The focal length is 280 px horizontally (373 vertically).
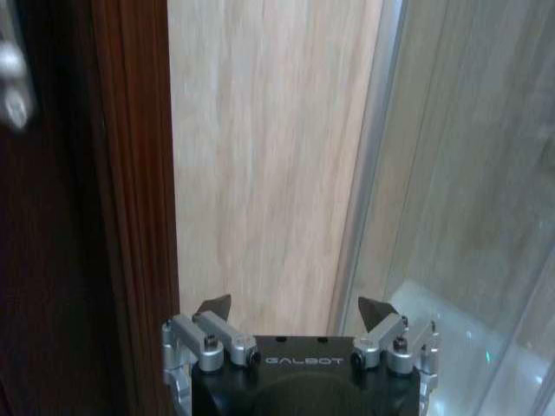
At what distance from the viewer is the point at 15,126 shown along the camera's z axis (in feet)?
0.968

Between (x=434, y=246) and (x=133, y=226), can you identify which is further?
(x=434, y=246)

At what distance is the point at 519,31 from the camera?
1.618 feet

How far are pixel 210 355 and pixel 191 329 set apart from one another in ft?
0.063

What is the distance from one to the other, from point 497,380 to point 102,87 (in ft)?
2.671

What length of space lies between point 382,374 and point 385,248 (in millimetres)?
630

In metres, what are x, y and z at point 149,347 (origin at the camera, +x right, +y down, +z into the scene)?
(-0.185, 0.143, 0.393)

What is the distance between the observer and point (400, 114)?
63.2 centimetres

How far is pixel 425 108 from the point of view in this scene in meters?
0.601

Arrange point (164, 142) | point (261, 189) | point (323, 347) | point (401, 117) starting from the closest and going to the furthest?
point (323, 347)
point (164, 142)
point (261, 189)
point (401, 117)

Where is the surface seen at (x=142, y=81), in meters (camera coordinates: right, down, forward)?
(-0.142, -0.100, 0.287)

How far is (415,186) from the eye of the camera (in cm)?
64.0

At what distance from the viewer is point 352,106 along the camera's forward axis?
23.73 inches

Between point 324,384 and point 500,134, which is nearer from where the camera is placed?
point 324,384

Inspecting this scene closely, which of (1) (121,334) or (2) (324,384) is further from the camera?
(1) (121,334)

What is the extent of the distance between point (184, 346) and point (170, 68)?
258 mm

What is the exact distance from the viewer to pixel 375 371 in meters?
0.120

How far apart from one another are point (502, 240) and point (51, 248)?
751 millimetres

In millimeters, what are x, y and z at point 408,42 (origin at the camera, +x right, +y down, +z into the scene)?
(269, -270, 595)

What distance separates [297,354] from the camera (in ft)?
0.428

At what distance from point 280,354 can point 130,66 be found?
0.861 feet

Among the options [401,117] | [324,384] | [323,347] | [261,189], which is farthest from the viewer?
[401,117]

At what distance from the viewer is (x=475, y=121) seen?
0.551 metres
